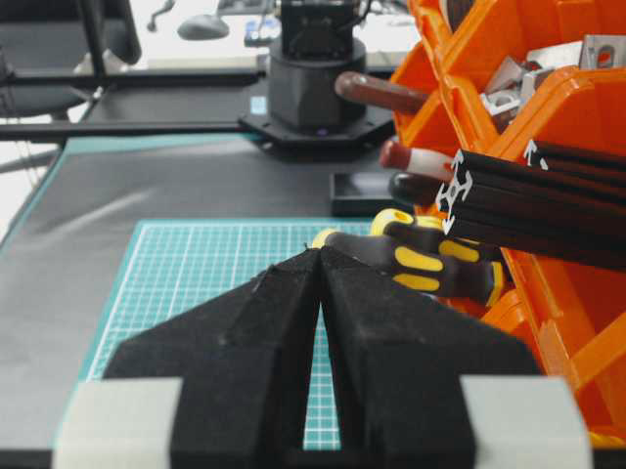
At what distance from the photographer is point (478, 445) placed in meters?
0.07

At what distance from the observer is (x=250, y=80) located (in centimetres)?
80.3

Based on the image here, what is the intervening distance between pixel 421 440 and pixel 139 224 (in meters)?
0.53

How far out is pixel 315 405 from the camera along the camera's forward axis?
1.372ft

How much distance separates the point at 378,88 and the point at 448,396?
1.177ft

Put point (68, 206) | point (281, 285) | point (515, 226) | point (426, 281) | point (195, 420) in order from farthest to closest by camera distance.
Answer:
point (68, 206)
point (426, 281)
point (515, 226)
point (281, 285)
point (195, 420)

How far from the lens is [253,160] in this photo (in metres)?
0.66

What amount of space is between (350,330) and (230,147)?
59.6 cm

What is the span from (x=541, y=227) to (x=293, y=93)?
1.526 ft

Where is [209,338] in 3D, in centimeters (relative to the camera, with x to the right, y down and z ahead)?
(-1.4, 1.3, 8.7)

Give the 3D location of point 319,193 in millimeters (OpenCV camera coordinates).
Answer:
(10, -48, 610)

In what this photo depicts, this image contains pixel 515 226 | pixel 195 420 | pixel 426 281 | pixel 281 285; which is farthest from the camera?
pixel 426 281

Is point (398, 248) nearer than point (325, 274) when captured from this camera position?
No

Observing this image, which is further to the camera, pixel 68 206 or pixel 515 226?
pixel 68 206

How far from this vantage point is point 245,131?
0.69m

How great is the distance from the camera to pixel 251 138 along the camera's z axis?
688mm

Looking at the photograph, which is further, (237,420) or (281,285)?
(281,285)

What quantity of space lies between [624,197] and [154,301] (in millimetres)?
373

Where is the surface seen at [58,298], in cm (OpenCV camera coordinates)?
(-19.8, 4.3, 50.2)

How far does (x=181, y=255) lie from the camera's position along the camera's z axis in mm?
537

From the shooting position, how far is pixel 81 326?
1.570 ft

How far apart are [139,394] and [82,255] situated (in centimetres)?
50.0

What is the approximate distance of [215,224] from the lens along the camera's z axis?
0.57 meters
